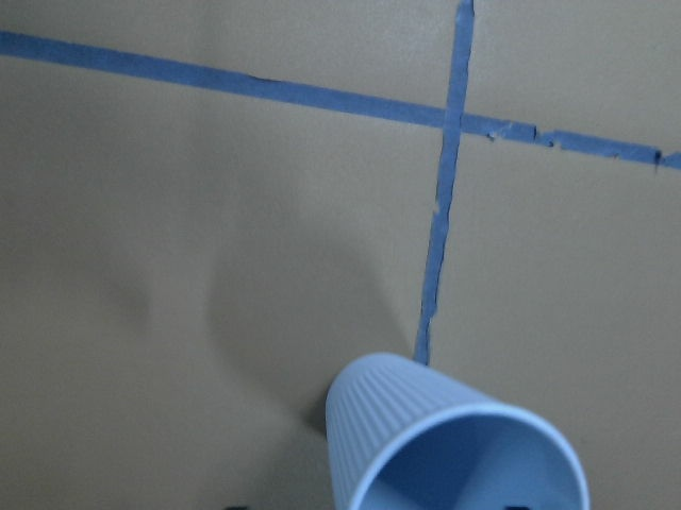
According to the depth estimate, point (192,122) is 229 millimeters from the camera.
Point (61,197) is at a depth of 220 millimeters.
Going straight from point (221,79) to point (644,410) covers 300 millimeters.
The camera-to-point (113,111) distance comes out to 222 millimeters.
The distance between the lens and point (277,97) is 236 millimeters.
